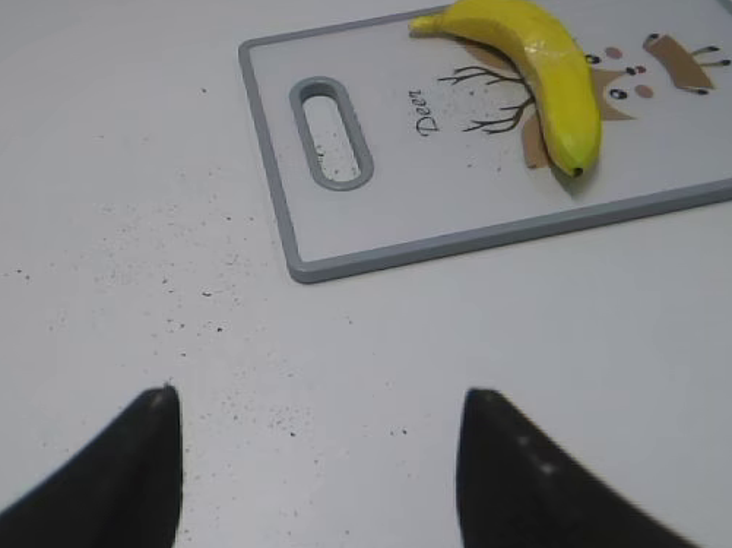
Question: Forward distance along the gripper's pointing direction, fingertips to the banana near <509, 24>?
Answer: about 399 millimetres

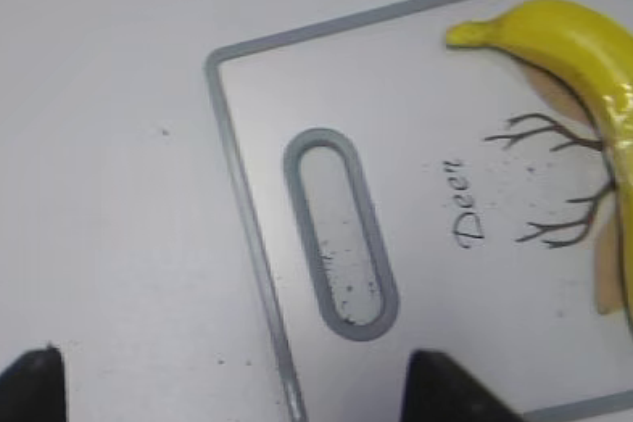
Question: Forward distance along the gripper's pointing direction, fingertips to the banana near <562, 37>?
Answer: about 281 millimetres

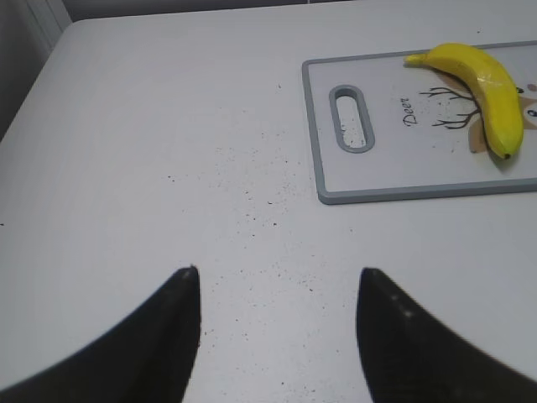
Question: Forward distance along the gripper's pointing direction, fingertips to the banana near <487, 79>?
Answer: about 345 millimetres

